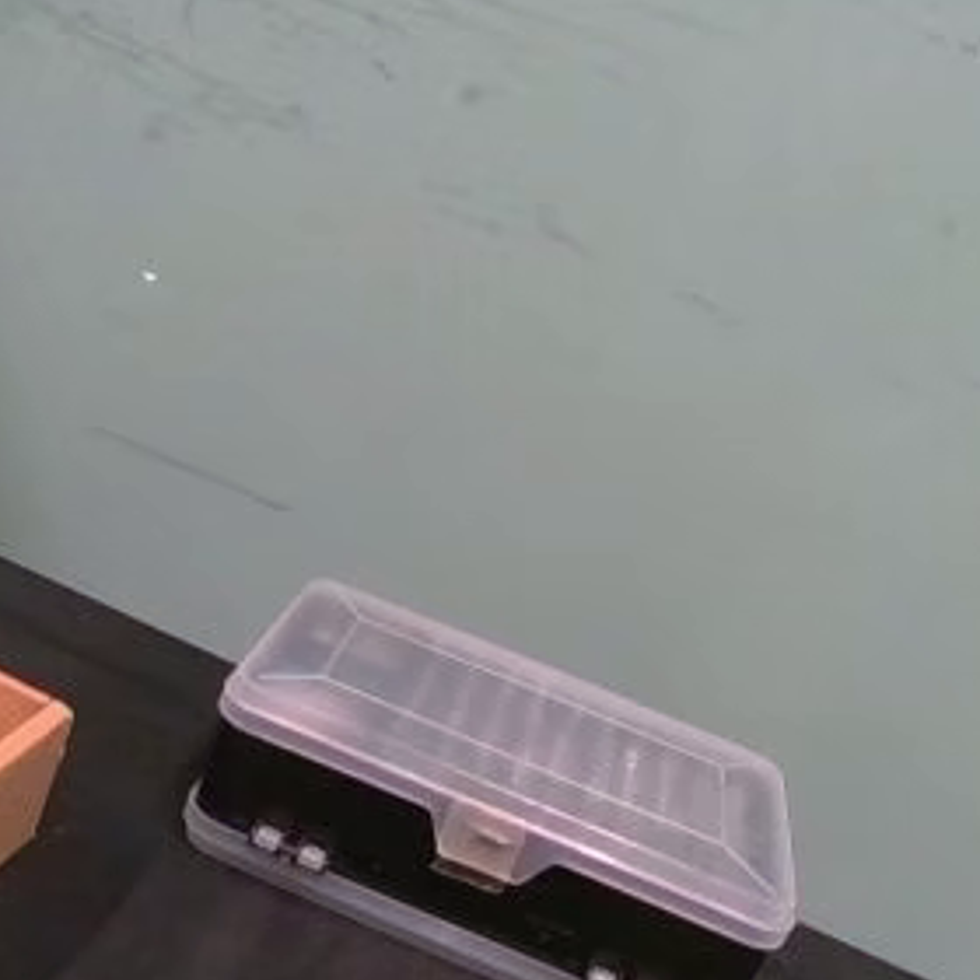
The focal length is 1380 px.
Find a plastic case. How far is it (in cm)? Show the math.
Pixel: (512, 747)
Opposite edges: (223, 694), (785, 937)
Apparent size = sqrt((785 - 223)**2 + (937 - 694)**2) = 612 px
Real size ~ 15.2 cm
Distance = focal length * real size / apparent size = 1380 * 15.2 / 612 = 34.3 cm
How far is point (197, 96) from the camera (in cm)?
66.2
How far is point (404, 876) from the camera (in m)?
0.36
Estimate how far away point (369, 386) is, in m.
0.68
